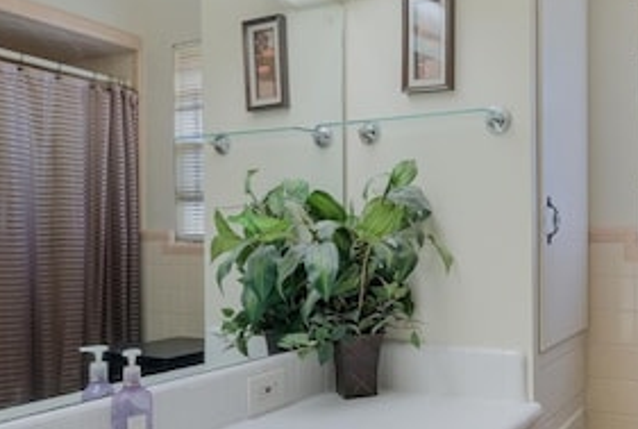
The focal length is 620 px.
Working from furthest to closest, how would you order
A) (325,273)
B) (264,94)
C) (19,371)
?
(264,94) > (325,273) > (19,371)

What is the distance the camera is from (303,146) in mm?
1954

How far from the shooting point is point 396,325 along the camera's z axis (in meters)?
1.82

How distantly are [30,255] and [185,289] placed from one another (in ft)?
1.19

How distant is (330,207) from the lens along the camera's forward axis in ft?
5.88

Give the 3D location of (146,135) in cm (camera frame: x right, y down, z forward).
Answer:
(-37, -18, 158)

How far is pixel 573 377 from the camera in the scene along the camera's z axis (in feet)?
6.22

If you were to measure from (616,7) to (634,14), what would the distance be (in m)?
0.07

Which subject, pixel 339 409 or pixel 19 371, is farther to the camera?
pixel 339 409

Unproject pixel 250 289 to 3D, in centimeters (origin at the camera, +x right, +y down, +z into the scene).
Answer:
(-16, 20, 169)

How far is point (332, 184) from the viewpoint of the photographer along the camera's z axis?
1971 millimetres

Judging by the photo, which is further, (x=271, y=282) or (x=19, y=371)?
(x=271, y=282)

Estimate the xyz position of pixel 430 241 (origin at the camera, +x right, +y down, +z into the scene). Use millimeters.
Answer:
(329, 80, 1772)

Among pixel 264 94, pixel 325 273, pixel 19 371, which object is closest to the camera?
pixel 19 371

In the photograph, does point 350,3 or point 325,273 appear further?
point 350,3

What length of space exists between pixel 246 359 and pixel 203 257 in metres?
0.28

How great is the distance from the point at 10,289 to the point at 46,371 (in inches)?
6.7

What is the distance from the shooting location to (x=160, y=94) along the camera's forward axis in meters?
1.62

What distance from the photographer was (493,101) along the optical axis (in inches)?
66.2

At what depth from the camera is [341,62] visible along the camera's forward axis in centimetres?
199

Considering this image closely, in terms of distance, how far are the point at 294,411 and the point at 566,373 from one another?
2.81 feet

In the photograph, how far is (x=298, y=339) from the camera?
163 cm

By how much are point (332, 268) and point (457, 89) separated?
64cm
